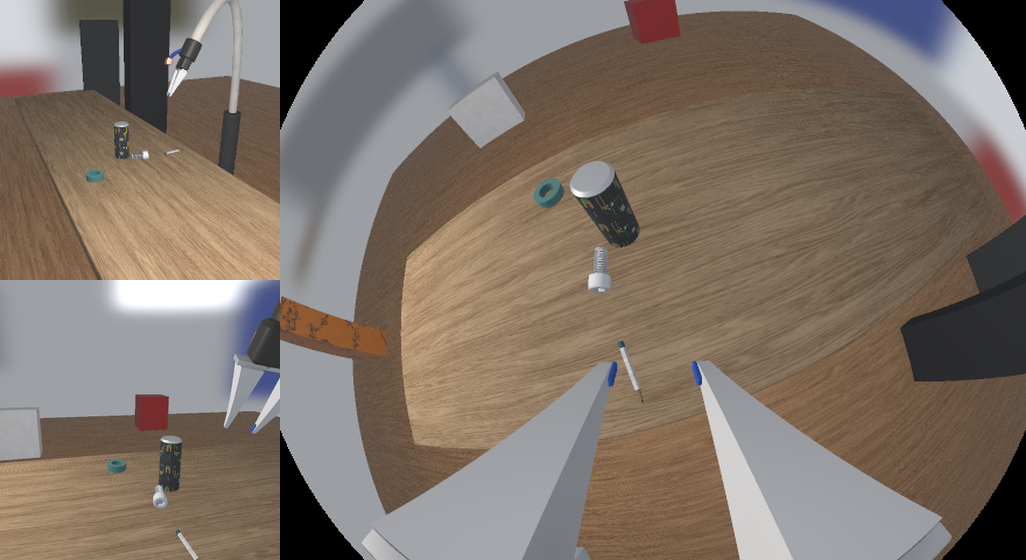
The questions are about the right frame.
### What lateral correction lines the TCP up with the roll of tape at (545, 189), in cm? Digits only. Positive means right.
-20.7

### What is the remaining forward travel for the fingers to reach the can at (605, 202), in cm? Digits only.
16.9

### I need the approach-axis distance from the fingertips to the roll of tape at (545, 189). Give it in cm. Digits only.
34.7

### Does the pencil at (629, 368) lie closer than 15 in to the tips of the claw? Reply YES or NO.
YES.

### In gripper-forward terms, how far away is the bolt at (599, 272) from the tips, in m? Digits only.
0.231

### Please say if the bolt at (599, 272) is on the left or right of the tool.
left

